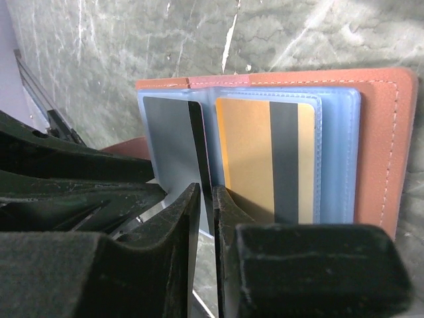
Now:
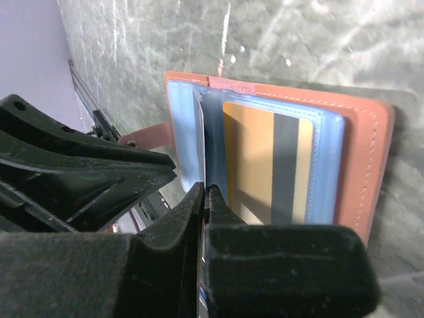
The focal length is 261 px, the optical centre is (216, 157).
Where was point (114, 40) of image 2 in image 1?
[78, 35]
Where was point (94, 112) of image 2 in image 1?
[49, 112]
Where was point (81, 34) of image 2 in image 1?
[33, 23]
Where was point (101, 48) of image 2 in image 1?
[60, 42]
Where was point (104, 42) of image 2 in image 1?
[64, 36]
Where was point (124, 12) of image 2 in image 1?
[94, 7]
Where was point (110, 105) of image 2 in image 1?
[70, 106]
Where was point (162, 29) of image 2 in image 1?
[144, 32]
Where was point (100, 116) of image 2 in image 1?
[56, 117]
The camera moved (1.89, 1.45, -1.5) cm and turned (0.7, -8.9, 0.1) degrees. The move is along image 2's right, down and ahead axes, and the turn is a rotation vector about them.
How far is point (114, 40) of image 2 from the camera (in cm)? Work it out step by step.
In image 1: (78, 35)
Lens distortion: small
Without the rotation = (78, 35) rotated by (-0.7, 8.9, -0.1) degrees = (127, 47)
Disparity in x = 127 − 114 = 13 px
Pixels from centre = 127 − 216 = -89 px
Depth = (focal length × move right − pixels from centre × move ahead) ÷ disparity = (261 × 1.89 − (-89) × (-1.5)) ÷ 13 = (493.29 − 133.5) ÷ 13 = 359.79 ÷ 13 = 27.7 cm
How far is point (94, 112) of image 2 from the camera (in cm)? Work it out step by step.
In image 1: (49, 112)
Lens distortion: small
Without the rotation = (49, 112) rotated by (-0.7, 8.9, -0.1) degrees = (102, 119)
Disparity in x = 102 − 94 = 8 px, too small to triangulate
Depth by eye ≈ 46.1 cm
